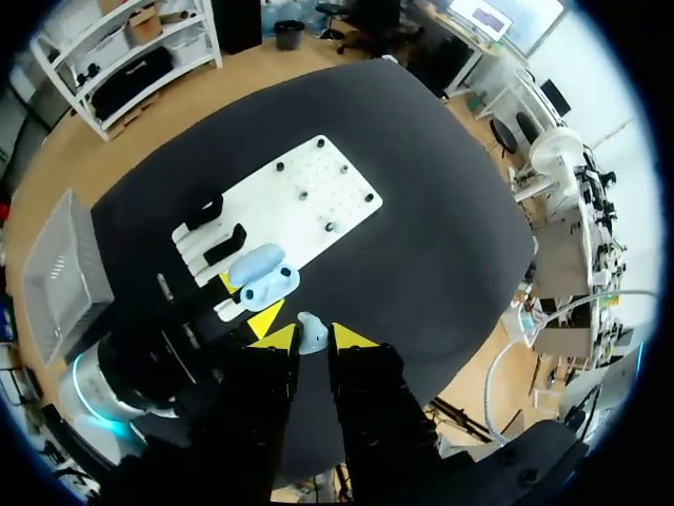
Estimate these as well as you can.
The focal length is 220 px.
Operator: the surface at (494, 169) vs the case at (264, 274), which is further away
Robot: surface at (494, 169)
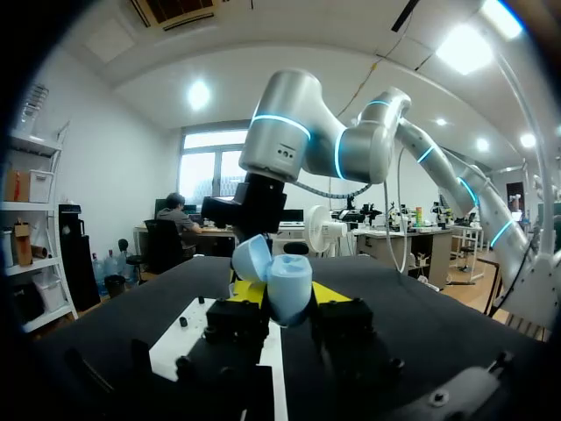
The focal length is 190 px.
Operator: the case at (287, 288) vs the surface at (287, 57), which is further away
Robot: surface at (287, 57)
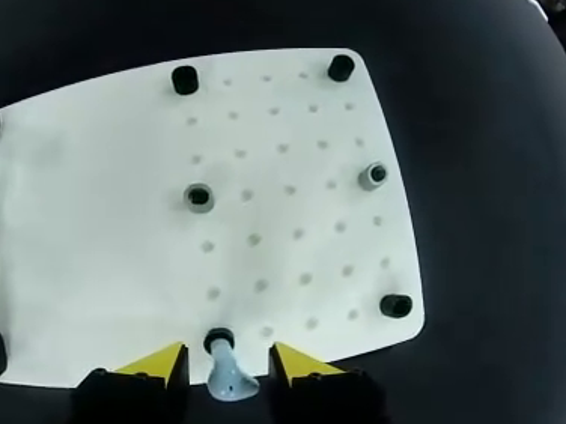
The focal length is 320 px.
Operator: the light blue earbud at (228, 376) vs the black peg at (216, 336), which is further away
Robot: black peg
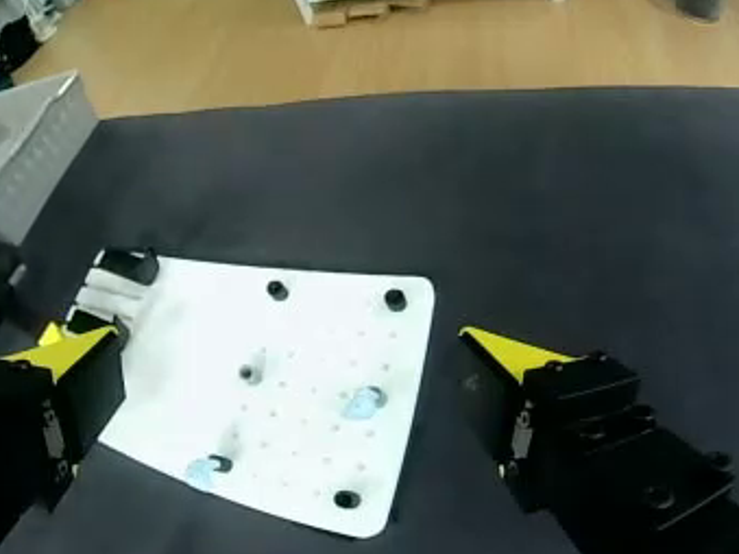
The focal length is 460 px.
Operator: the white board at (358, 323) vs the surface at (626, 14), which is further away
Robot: surface at (626, 14)
